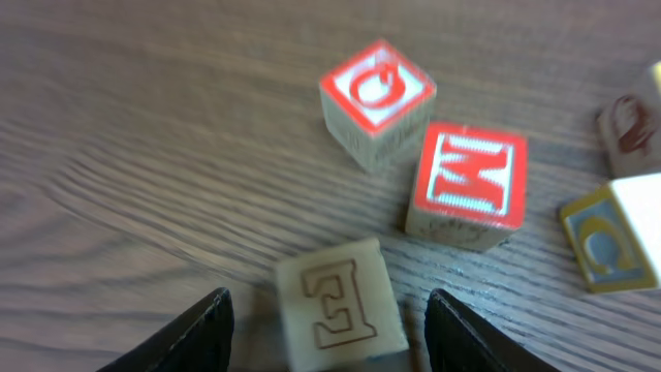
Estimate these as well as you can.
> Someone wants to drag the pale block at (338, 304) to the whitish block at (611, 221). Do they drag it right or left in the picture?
right
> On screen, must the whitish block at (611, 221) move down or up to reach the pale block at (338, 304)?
down
